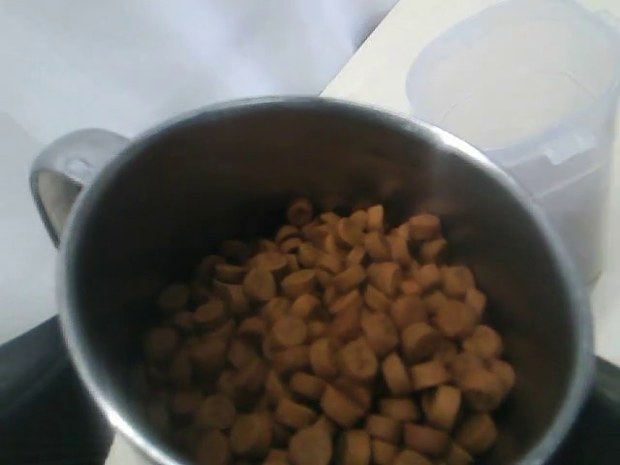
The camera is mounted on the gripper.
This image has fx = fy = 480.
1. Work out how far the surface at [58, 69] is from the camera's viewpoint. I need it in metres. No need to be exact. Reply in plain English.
The z-distance from the camera to the surface at [58, 69] is 0.34 m.
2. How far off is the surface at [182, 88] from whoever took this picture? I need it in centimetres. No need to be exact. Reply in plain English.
In camera coordinates, the surface at [182, 88] has a depth of 40 cm.
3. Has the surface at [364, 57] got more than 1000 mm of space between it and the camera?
No
